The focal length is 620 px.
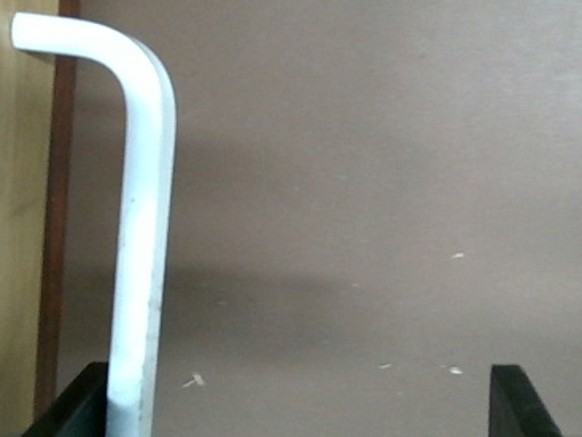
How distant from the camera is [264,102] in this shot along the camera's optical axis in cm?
27.3

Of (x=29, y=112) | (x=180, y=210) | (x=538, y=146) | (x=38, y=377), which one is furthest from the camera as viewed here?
(x=180, y=210)

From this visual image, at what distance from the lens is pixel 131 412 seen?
5.53 inches

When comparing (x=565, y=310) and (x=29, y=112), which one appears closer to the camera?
(x=29, y=112)

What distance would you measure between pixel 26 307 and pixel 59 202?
0.030m

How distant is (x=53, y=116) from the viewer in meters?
0.160

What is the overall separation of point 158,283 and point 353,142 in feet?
0.512

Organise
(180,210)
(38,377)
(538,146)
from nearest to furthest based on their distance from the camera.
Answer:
(38,377)
(538,146)
(180,210)

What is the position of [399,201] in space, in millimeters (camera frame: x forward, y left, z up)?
(276, -49, 8)

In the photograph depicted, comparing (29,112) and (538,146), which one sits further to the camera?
(538,146)

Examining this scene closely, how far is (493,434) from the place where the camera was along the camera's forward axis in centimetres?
14.9

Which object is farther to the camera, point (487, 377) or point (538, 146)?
point (487, 377)

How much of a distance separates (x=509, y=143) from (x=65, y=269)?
0.210 m

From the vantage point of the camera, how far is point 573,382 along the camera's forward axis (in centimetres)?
28.4

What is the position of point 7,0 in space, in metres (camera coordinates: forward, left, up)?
(0.135, 0.061, 0.047)

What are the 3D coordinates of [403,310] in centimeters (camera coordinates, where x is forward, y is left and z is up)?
(28.5, -5.2, -4.2)

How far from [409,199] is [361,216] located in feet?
0.075

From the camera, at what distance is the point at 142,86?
12.9 cm

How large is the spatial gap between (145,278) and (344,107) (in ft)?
0.525

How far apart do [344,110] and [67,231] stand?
138 mm

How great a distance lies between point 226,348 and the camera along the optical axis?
296mm

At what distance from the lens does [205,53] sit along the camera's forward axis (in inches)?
10.70

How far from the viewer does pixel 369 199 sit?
27.7 cm
